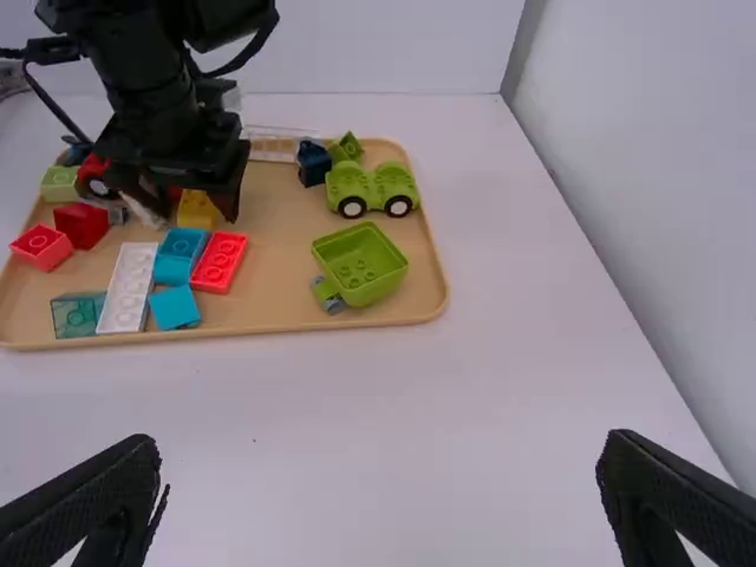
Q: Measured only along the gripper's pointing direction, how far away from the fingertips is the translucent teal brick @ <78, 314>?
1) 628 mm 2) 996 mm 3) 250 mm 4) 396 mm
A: 3
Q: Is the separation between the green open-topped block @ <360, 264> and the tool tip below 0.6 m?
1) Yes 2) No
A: 1
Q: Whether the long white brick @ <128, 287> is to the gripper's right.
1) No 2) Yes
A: 1
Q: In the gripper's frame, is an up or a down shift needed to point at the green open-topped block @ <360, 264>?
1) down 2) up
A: 1
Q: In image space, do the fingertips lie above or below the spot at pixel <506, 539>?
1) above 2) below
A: 1
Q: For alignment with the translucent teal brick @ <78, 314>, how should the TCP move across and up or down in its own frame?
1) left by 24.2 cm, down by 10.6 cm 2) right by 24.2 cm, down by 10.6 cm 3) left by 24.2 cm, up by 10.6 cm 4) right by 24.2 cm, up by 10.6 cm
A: 1
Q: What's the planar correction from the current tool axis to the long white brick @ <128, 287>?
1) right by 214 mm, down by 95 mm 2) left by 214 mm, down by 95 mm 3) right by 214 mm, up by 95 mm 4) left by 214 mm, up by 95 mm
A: 2
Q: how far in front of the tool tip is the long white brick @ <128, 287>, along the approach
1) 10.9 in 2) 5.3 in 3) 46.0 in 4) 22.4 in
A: 1
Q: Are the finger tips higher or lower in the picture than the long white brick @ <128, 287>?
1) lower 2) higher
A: 1
